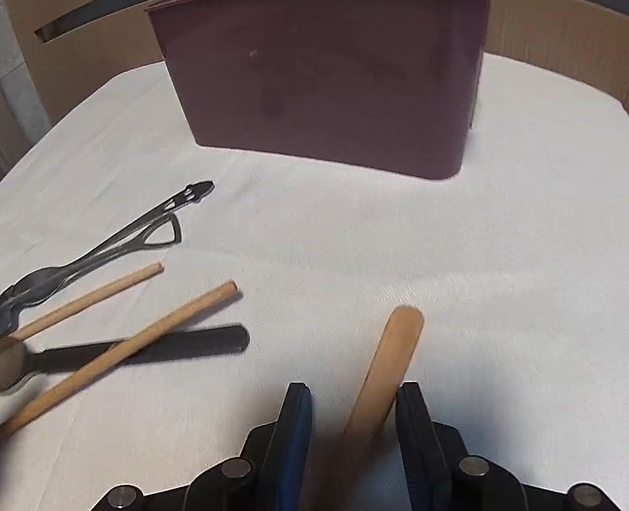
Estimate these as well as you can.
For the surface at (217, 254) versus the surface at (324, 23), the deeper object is the surface at (217, 254).
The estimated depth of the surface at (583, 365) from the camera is five inches.
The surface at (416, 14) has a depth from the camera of five inches.
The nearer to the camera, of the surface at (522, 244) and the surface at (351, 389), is the surface at (351, 389).
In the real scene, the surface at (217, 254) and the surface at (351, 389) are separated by four inches, point to point.
